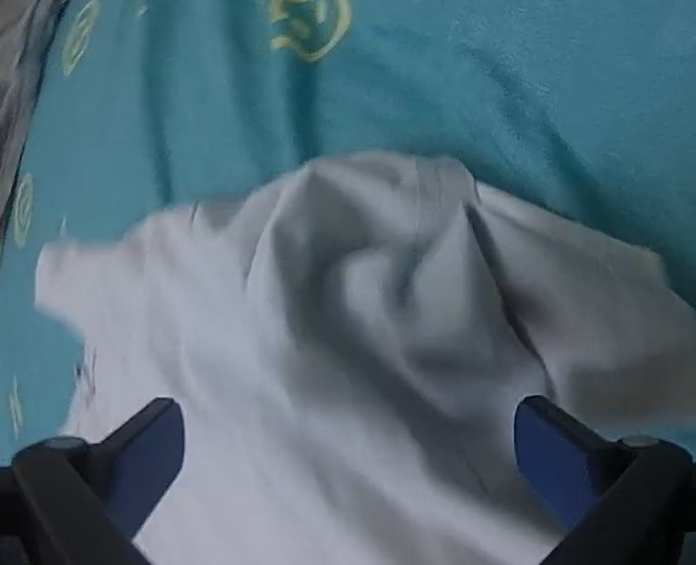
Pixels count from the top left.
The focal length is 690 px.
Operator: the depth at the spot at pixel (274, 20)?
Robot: 0.301 metres
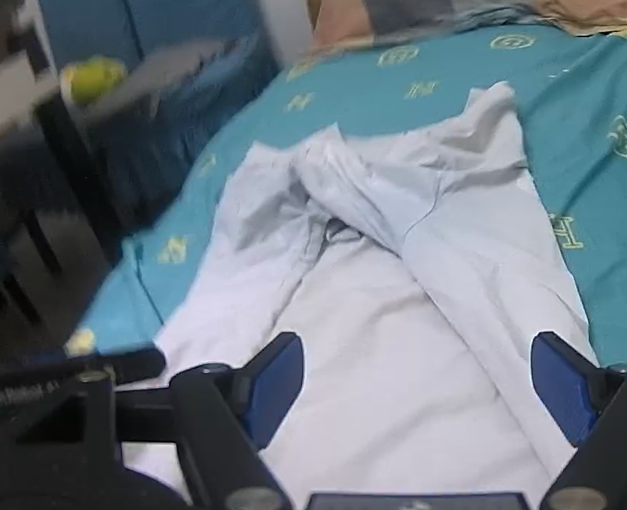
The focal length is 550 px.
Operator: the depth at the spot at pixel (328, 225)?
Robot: 0.490 metres
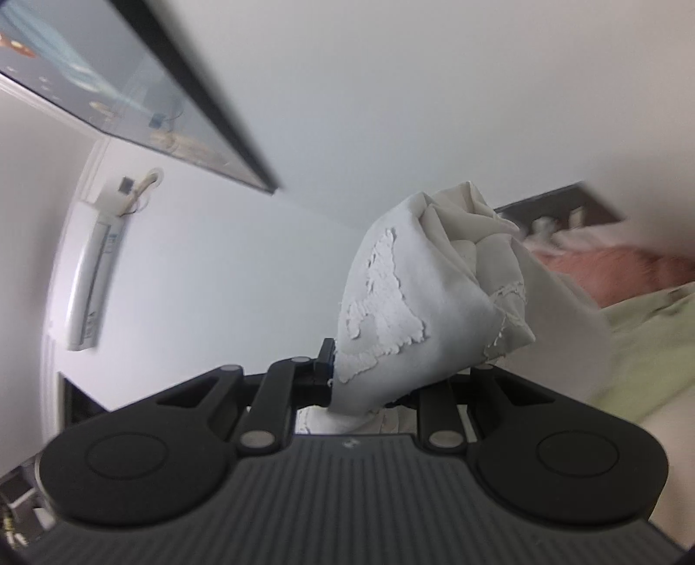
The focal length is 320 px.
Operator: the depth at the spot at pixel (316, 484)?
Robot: 0.046 metres
